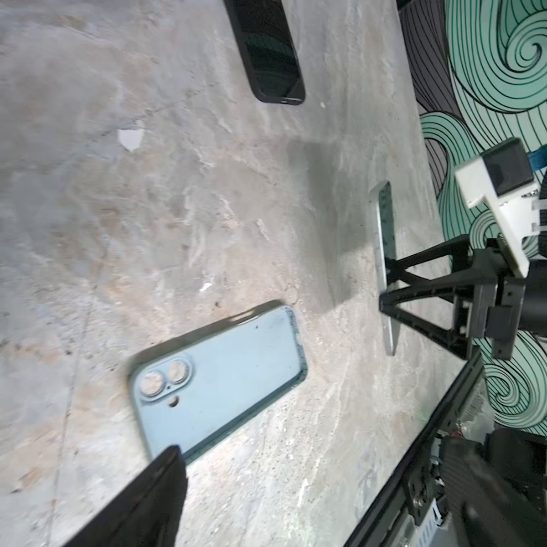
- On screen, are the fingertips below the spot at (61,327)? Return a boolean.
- True.
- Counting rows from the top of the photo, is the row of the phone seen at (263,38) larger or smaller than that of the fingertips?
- Smaller.
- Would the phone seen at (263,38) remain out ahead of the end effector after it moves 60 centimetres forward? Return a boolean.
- False
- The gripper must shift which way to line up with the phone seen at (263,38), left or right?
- Left.
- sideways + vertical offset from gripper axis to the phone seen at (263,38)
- Left by 4.6 centimetres, up by 15.4 centimetres.
